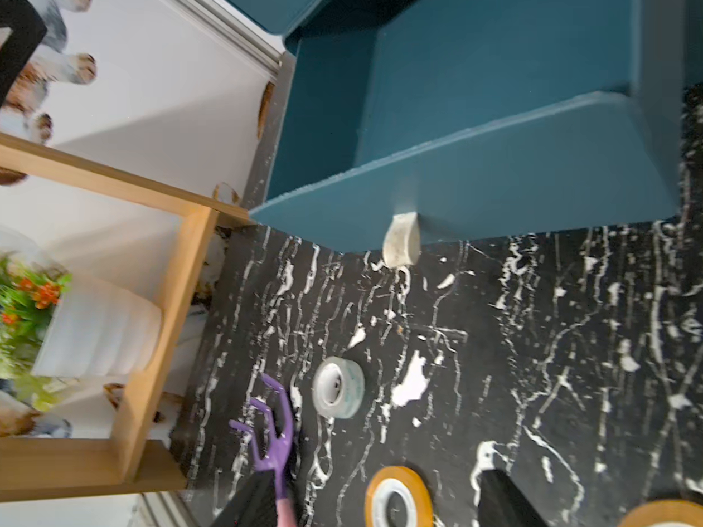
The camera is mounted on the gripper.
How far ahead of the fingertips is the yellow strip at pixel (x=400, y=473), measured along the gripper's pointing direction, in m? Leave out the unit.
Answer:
0.109
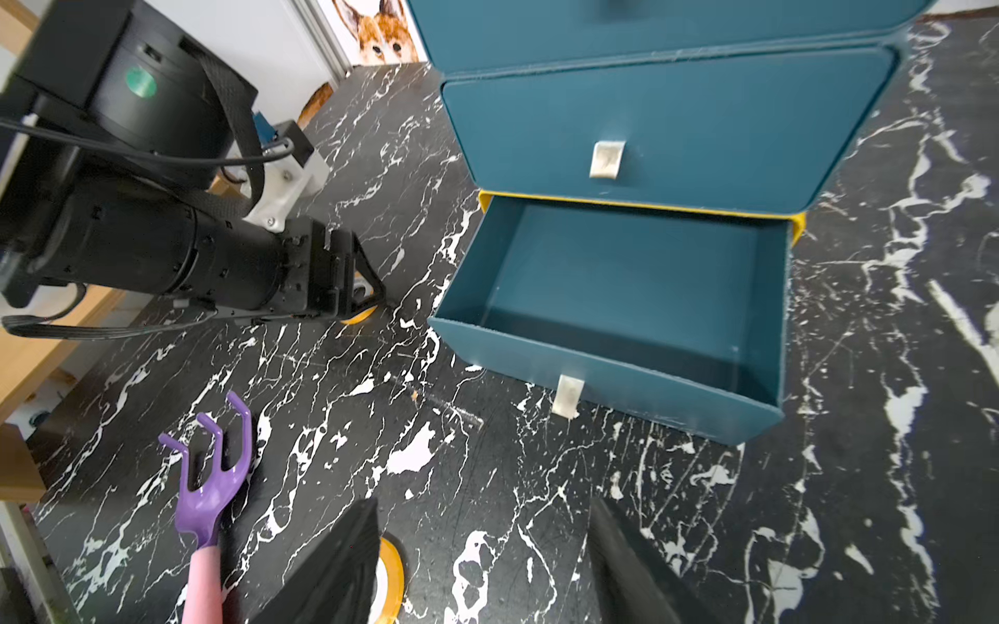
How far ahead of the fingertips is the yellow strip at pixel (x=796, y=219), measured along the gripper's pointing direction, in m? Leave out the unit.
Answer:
0.114
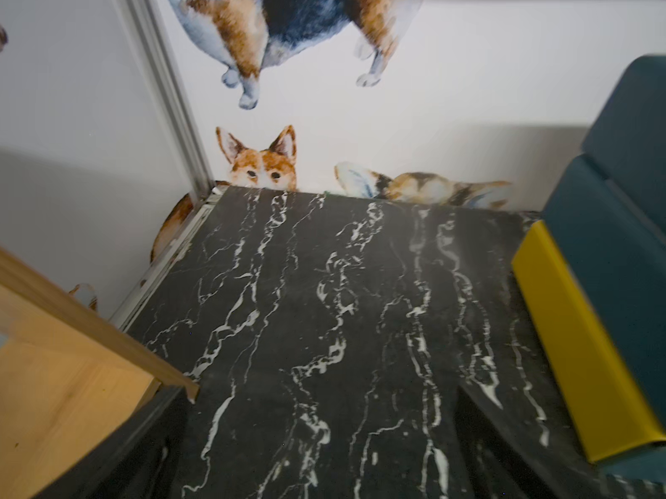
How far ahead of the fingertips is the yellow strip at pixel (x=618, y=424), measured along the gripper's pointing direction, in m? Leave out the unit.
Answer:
0.060
